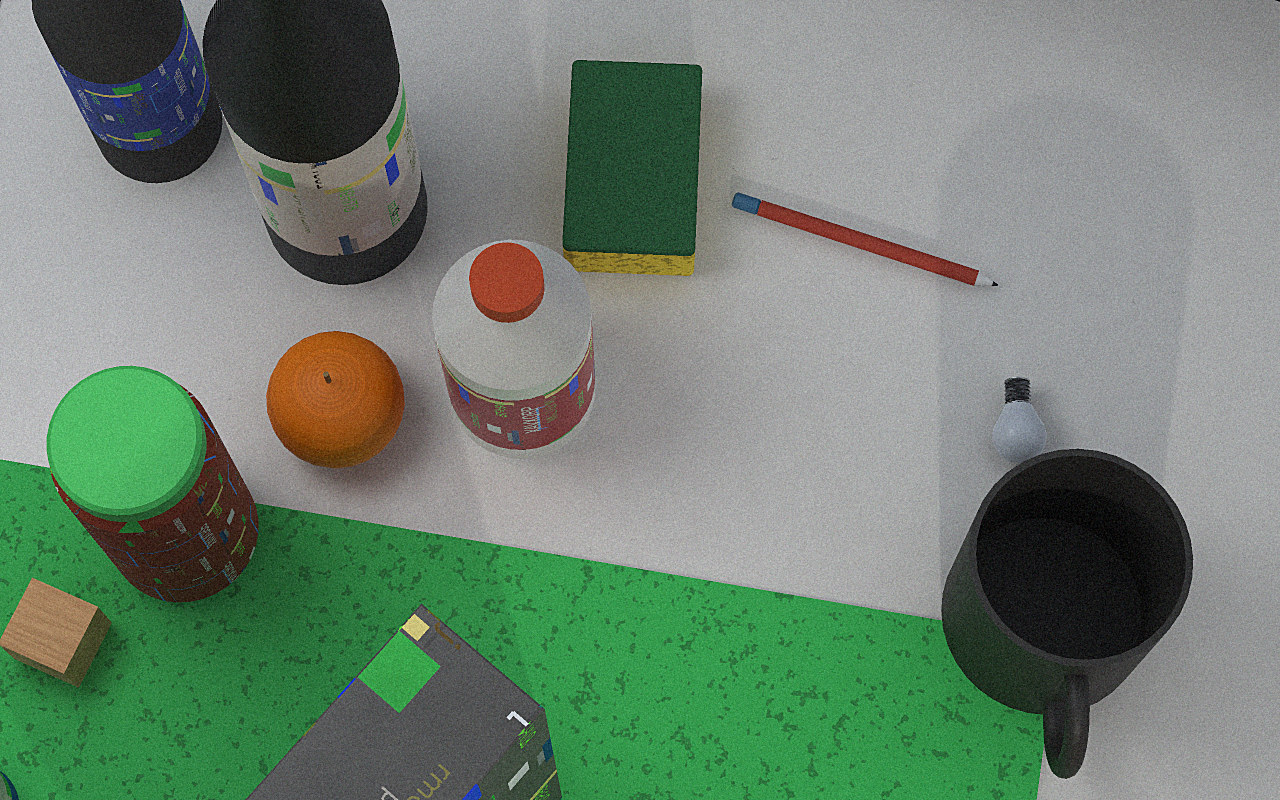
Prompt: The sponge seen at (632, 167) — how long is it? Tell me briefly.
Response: Somewhere around 0.098 m.

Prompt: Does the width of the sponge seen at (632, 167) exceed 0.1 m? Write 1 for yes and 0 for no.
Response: 0

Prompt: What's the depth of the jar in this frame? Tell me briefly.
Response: Somewhere near 1.067 m.

